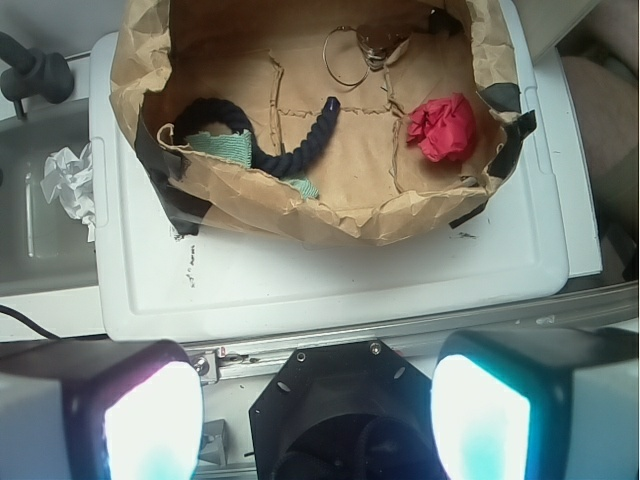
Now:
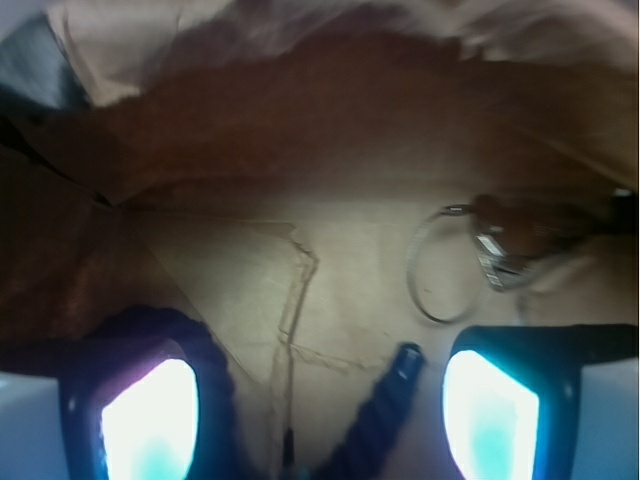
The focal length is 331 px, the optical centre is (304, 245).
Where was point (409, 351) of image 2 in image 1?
[332, 99]
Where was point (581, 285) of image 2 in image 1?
[415, 61]
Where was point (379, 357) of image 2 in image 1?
[319, 109]
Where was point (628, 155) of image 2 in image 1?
out of view
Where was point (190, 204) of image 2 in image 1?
[214, 51]
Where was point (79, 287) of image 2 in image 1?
[166, 97]
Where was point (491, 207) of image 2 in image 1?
[366, 30]
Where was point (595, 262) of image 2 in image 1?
[421, 49]
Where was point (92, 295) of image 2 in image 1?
[173, 102]
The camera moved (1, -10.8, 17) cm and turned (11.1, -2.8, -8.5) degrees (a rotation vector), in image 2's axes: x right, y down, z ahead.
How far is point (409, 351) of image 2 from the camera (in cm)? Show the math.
Match in image 1: (332, 99)
Lens distortion: small
Corrected for the turn = (332, 99) rotated by (-11.1, 2.8, 8.5) degrees = (362, 176)
Shift in y = 176 - 351 = -175 px
Pixels from centre = 176 - 245 = -69 px
Depth = (focal length × move down - pixels from centre × move ahead) / shift = (331 × (-10.8) - (-69) × 17) / (-175) = (-3574.8 - (-1173)) / (-175) = -2401.8 / (-175) = 13.7 cm
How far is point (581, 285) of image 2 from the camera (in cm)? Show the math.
Match in image 1: (415, 61)
Lens distortion: too large to triangulate
Depth by eye ≈ 13.8 cm
